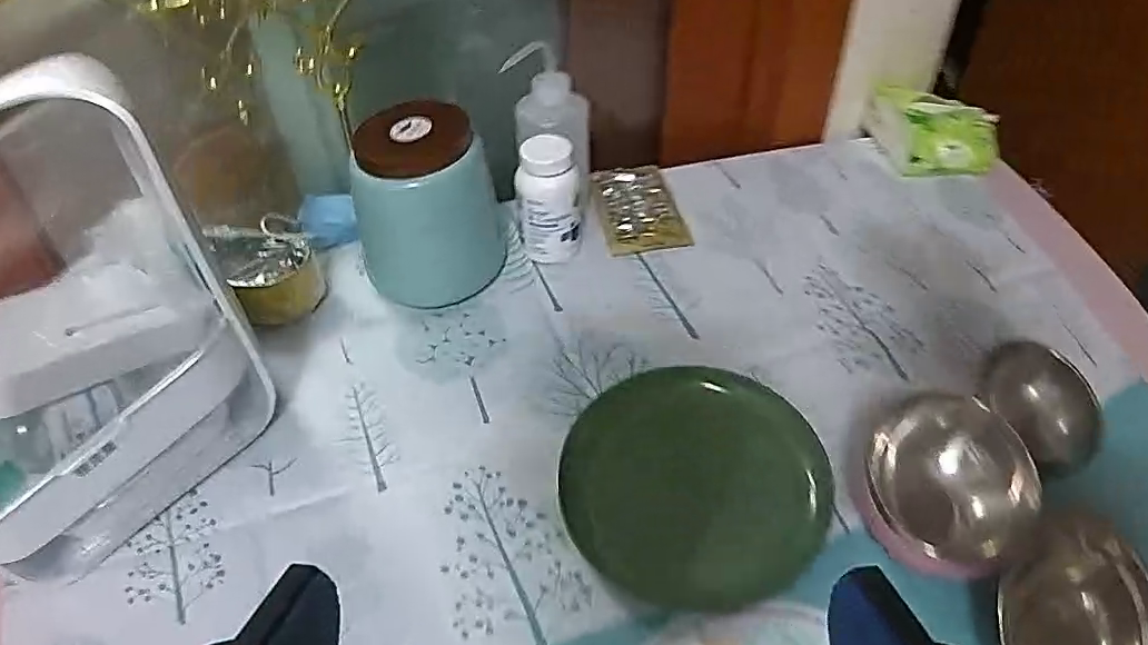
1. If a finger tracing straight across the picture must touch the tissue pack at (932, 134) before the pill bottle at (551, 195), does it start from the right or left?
Right
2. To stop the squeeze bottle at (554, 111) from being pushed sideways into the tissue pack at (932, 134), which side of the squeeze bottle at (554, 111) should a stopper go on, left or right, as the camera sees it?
Right
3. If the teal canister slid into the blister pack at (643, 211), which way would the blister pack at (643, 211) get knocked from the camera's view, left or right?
Right
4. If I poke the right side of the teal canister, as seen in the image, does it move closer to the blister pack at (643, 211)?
No
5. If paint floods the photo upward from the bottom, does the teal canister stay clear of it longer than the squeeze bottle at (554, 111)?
No
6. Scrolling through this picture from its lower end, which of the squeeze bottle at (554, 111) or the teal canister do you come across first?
The teal canister
